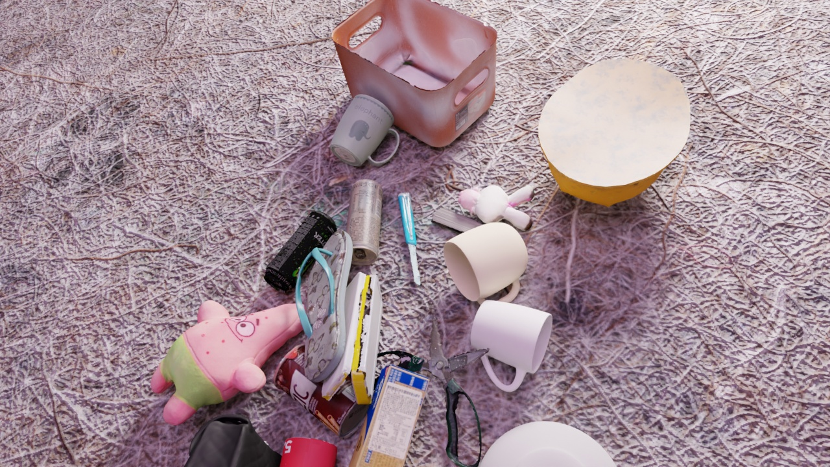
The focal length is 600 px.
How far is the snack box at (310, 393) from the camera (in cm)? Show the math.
Edges: (282, 358), (360, 425)
Physical size ~ 13.7 cm
Size in pixels = sqrt((360 - 282)**2 + (425 - 358)**2) = 103 px
Distance from the camera = focal length * physical size / size in pixels = 600 * 13.7 / 103 = 79.8 cm
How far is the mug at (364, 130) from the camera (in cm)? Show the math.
Edges: (358, 94), (358, 166)
Physical size ~ 12.6 cm
Size in pixels = 166 - 94 = 72 px
Distance from the camera = focal length * physical size / size in pixels = 600 * 12.6 / 72 = 105.0 cm
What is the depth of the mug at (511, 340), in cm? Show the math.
Edges: (510, 302), (510, 392)
Physical size ~ 11.9 cm
Size in pixels = 392 - 302 = 90 px
Distance from the camera = focal length * physical size / size in pixels = 600 * 11.9 / 90 = 79.3 cm
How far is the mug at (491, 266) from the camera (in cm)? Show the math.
Edges: (451, 276), (524, 240)
Physical size ~ 11.6 cm
Size in pixels = sqrt((524 - 451)**2 + (276 - 240)**2) = 81 px
Distance from the camera = focal length * physical size / size in pixels = 600 * 11.6 / 81 = 85.9 cm
